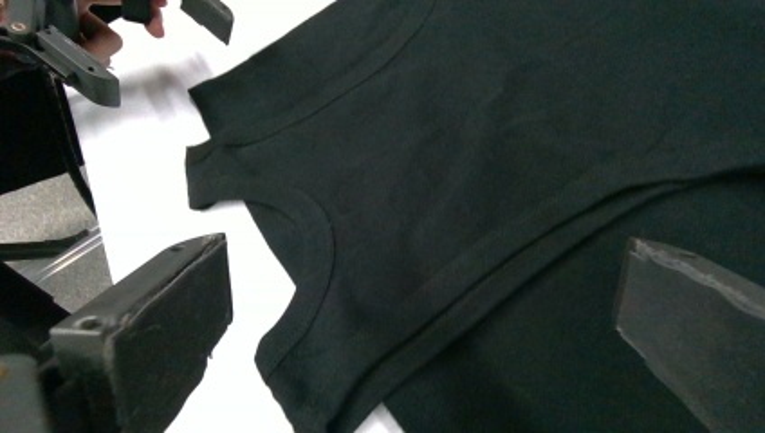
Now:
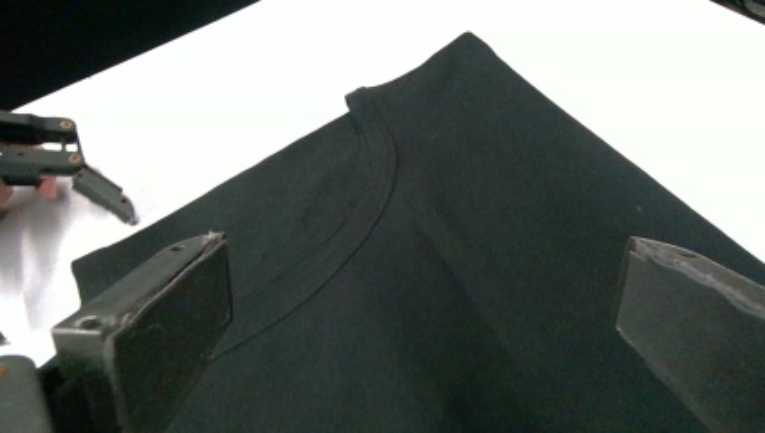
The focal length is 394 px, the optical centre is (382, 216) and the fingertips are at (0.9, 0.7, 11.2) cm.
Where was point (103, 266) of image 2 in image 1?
[216, 92]
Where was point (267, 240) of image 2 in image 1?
[343, 46]
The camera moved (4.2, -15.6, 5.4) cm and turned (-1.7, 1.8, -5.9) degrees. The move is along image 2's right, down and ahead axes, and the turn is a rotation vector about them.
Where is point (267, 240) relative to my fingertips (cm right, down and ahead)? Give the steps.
Match in image 1: (343, 46)
Lens distortion: small
Corrected for the turn = (343, 46) rotated by (1.7, -1.8, 5.9) degrees = (348, 28)
Disparity in y = 28 - 240 = -212 px
Pixels from centre = 28 - 216 = -188 px
Depth = (focal length · move down - pixels from centre · move ahead) / disparity = (394 · (-15.6) - (-188) · 5.4) / (-212) = (-6146.4 - (-1015.2)) / (-212) = -5131.2 / (-212) = 24.2 cm
Right of the camera = (x - centre x) · depth / focal length = (267 - 382) · 24.2 / 394 = -7.1 cm
Down from the camera = (y - centre y) · depth / focal length = (240 - 216) · 24.2 / 394 = 1.5 cm
Offset = (right, down, depth) - fingertips = (-7.1, 1.5, 24.2) - (0.9, 0.7, 11.2) = (-8.0, 0.8, 13.0) cm
Between the fingers? no
